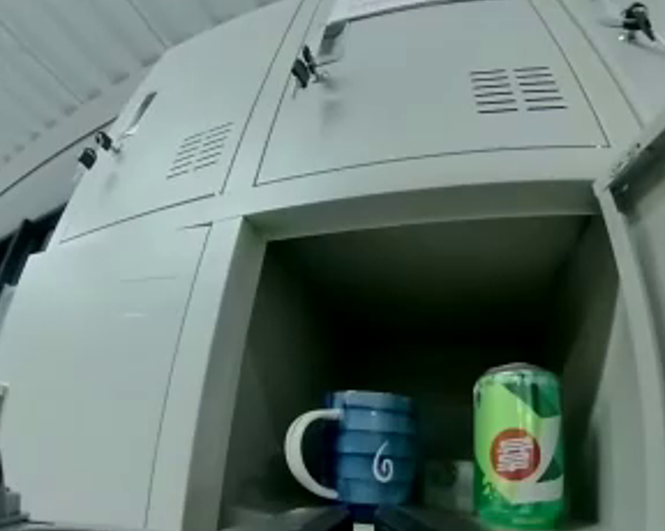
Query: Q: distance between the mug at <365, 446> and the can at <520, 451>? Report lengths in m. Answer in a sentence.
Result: The distance is about 0.102 m.
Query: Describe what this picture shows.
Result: A wide-angle view looks up at a bank of pale metal lockers, with one open compartment holding a blue mug and a green can.
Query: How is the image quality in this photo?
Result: The picture is slightly blurry and low in detail, with a pale greenish tint.
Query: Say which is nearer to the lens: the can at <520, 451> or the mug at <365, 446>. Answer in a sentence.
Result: That's the can.
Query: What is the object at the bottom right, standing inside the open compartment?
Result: A green drink can
